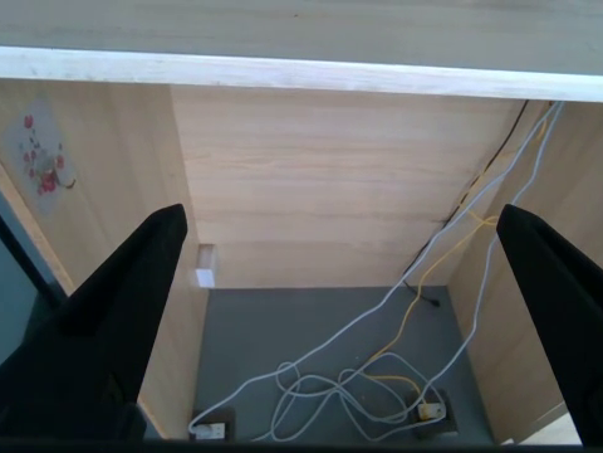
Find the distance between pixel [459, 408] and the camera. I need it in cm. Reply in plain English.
From where the picture was taken, pixel [459, 408] is about 116.1 cm away.
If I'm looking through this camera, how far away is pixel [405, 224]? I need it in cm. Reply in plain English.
The z-distance from the camera to pixel [405, 224] is 118.3 cm.
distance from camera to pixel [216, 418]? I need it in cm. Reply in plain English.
The camera is separated from pixel [216, 418] by 111.6 cm.
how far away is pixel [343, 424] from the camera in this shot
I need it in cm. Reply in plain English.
Along the camera's viewing axis, pixel [343, 424] is 111.7 cm out.
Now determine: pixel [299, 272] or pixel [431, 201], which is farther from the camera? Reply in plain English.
For pixel [299, 272] versus pixel [431, 201], the deeper object is pixel [299, 272].
